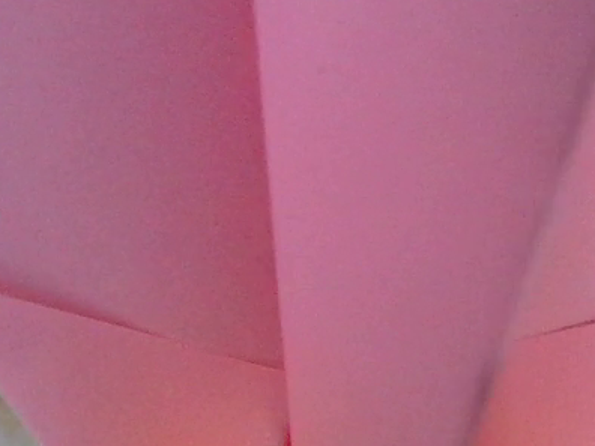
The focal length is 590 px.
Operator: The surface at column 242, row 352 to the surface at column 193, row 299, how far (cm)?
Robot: 1.1 cm
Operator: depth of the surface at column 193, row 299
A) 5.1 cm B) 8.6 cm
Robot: B) 8.6 cm
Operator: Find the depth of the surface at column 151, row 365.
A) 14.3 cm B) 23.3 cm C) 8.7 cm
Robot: C) 8.7 cm
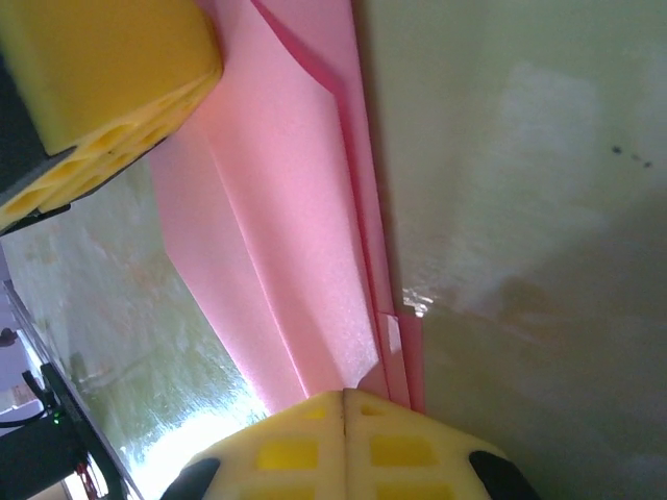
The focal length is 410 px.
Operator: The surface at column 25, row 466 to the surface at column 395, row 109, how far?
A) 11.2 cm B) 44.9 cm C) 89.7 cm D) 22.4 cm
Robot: B) 44.9 cm
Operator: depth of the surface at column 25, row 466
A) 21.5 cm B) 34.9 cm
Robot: B) 34.9 cm
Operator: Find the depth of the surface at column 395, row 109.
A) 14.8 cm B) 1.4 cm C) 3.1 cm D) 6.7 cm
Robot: D) 6.7 cm
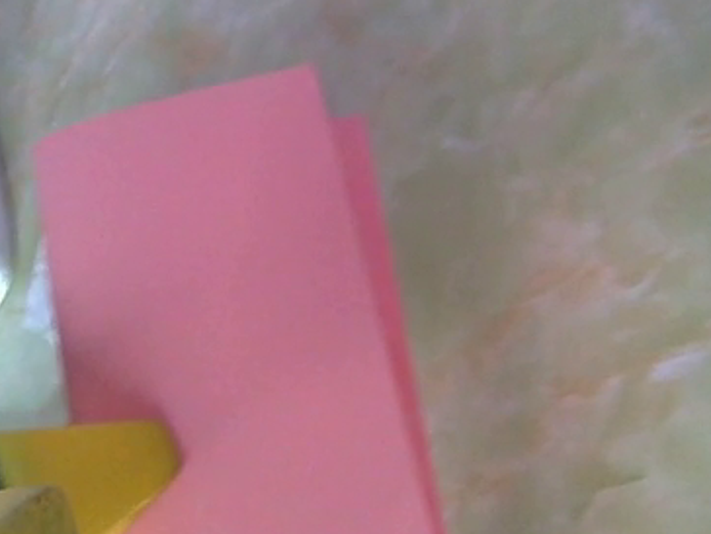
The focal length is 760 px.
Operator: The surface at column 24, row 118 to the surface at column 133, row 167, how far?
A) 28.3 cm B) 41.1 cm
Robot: B) 41.1 cm
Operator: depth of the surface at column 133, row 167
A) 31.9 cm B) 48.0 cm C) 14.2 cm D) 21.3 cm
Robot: D) 21.3 cm
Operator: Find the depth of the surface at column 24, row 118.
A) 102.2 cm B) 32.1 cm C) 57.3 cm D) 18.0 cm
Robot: C) 57.3 cm
